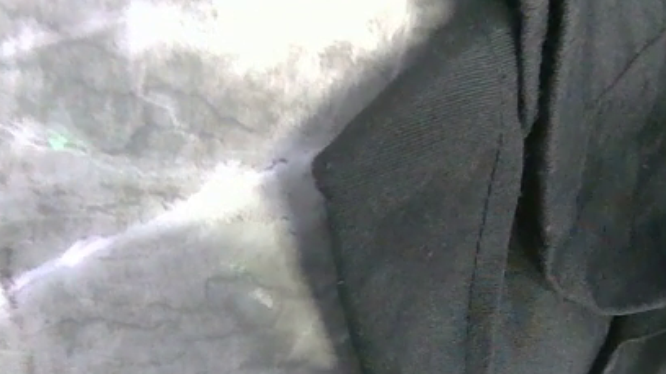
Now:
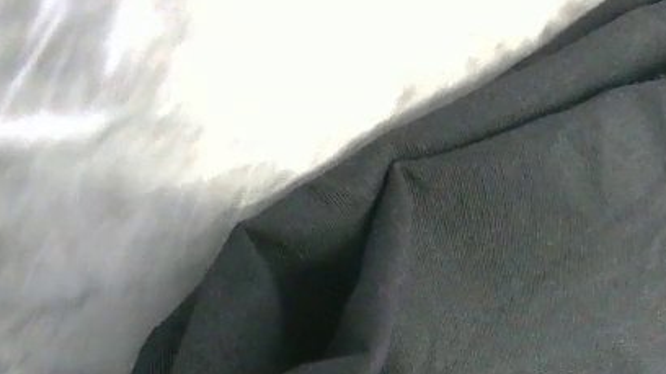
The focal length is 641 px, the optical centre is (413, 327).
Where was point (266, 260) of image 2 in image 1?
moved
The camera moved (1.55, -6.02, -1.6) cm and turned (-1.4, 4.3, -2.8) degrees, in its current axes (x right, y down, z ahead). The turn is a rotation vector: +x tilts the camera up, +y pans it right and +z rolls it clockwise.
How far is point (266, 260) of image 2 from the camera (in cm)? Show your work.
Same point in image 1: it moved, so can't triangulate
Estimated depth ≈ 11.5 cm
